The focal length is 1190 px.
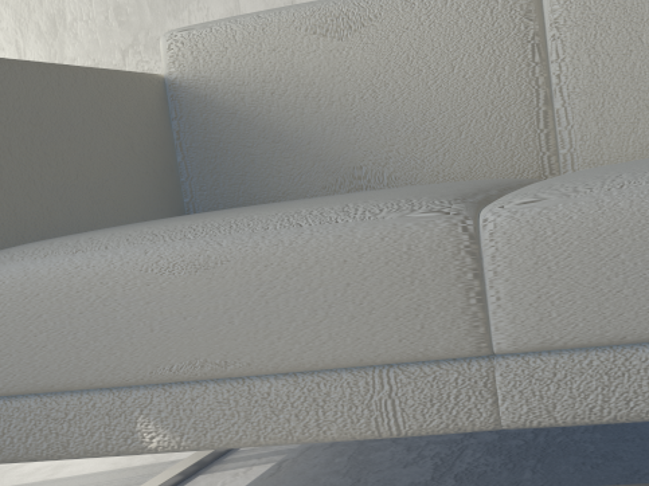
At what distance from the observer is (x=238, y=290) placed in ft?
3.70

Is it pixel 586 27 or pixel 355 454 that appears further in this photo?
pixel 355 454

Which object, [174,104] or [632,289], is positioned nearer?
[632,289]

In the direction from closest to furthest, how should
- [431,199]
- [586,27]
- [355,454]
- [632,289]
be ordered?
[632,289] < [431,199] < [586,27] < [355,454]

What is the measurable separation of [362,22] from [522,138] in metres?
0.28

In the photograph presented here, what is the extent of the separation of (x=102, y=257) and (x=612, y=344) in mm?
496

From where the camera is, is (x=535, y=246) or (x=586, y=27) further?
(x=586, y=27)

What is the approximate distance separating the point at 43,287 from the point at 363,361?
13.2 inches

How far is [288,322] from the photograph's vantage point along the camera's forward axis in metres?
1.11

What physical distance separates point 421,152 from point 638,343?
707 mm

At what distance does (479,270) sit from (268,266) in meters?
0.20

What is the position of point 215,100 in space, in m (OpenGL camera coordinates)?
(-0.16, 0.21, -1.77)

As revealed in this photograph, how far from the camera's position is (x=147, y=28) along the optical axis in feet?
6.76

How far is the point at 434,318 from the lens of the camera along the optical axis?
1.07 metres

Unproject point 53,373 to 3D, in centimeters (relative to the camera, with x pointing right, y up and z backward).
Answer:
(-27, -13, -120)

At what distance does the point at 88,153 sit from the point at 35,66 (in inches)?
5.5

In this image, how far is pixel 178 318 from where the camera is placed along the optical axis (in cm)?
115

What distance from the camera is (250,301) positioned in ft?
3.69

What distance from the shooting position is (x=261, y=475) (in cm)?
168

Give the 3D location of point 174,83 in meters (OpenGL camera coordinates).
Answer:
(-0.22, 0.23, -1.80)

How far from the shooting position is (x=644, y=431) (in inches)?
64.1

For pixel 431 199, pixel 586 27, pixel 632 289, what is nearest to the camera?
pixel 632 289

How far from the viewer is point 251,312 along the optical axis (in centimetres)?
113
